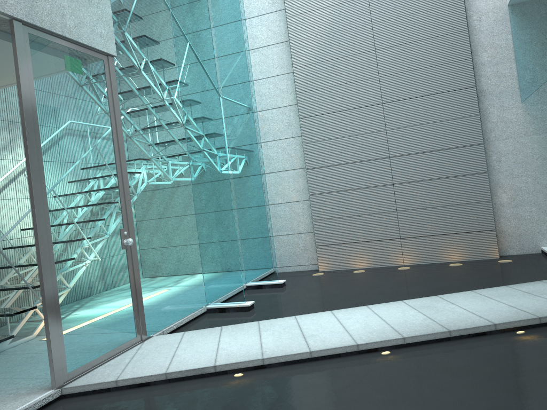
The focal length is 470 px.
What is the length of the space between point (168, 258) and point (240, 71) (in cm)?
232

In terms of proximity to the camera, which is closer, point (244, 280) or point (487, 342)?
point (487, 342)

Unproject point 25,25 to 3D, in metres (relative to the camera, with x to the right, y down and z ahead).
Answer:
(-1.41, -0.93, 2.69)

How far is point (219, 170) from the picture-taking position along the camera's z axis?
4.20 meters

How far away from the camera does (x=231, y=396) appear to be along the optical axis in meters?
2.33

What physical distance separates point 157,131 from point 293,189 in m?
2.45

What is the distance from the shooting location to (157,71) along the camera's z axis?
398 cm

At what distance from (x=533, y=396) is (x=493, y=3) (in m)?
4.56

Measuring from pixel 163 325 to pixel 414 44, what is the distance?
13.0 ft

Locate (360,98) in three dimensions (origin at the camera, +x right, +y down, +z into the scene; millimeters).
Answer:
(1008, -1047, 5499)

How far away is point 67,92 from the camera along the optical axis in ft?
9.68

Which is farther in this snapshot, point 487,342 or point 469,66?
point 469,66

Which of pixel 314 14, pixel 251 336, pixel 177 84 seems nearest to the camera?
pixel 251 336

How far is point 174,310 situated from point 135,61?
78.4 inches

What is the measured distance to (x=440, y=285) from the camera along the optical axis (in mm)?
4132

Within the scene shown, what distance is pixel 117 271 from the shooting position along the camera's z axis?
3182 mm

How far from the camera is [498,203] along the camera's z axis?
5217mm

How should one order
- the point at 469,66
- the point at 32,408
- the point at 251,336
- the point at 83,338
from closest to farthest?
the point at 32,408 → the point at 83,338 → the point at 251,336 → the point at 469,66

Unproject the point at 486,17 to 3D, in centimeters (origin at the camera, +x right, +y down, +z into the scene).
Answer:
(235, -188, 522)

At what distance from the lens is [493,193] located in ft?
17.2

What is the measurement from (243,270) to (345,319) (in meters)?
2.09

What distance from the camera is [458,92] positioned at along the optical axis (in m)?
5.15

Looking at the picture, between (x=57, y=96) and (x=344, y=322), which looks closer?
(x=57, y=96)
